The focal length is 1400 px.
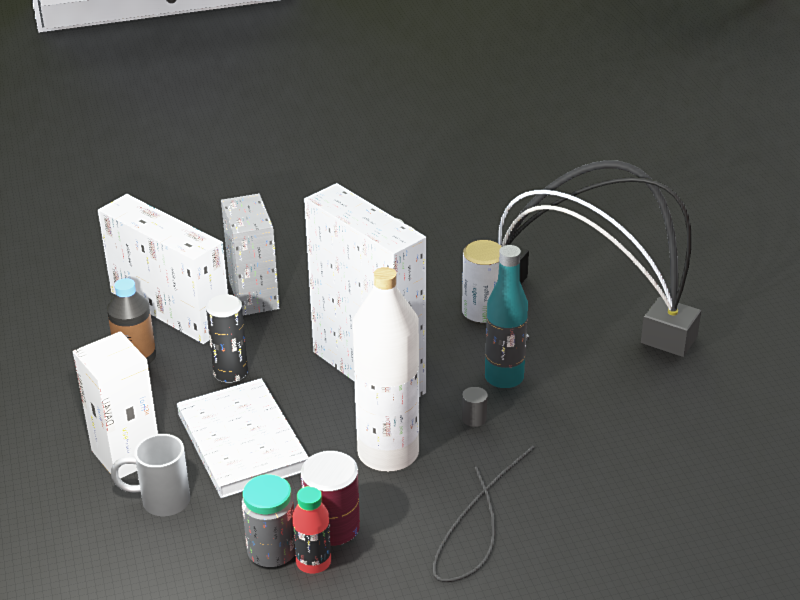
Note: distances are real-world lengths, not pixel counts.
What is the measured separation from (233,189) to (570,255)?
0.637m

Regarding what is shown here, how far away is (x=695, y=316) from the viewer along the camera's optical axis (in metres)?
2.169

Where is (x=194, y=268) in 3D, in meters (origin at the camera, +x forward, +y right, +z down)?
(2.126, -0.311, -0.048)

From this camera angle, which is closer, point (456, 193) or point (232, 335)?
point (232, 335)

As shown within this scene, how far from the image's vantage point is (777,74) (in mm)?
2921

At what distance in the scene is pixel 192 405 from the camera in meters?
2.062

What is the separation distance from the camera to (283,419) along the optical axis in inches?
80.13

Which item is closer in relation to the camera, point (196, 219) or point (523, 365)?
point (523, 365)

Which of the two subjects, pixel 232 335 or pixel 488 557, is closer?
pixel 488 557

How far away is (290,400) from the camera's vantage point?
2103 millimetres

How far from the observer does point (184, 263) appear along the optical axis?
213.8 cm

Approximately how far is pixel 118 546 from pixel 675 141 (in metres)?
1.386

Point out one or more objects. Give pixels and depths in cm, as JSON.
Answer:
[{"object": "box", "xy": [250, 253], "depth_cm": 220.7}]

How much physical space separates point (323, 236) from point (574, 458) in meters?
0.480

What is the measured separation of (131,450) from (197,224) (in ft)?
2.074

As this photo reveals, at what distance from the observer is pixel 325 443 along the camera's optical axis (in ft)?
6.649

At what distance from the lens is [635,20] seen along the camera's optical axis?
3.133 meters

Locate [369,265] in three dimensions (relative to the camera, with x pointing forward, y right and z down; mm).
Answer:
(1969, -43, -48)
